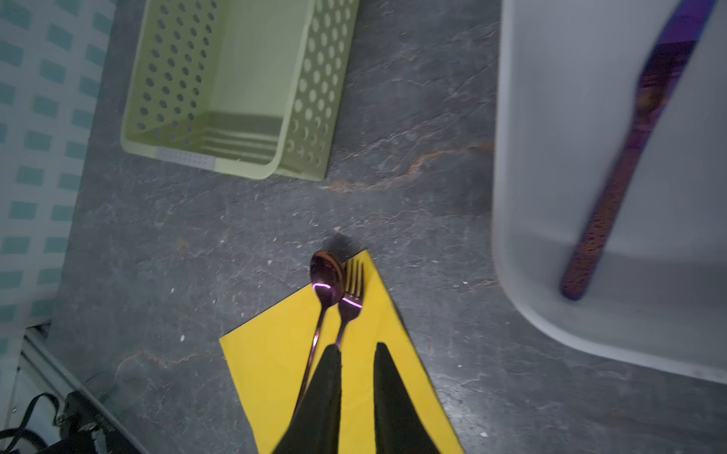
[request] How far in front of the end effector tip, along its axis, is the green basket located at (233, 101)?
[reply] 28.5 centimeters
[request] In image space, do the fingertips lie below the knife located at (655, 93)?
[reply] yes
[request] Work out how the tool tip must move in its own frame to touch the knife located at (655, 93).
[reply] right 19.6 centimeters; up 8.0 centimeters; forward 11.7 centimeters
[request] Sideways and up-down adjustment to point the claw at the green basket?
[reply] left 15.0 centimeters; up 6.5 centimeters
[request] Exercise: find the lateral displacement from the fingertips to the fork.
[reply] left 0.2 centimeters
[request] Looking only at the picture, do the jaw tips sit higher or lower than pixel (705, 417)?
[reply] higher
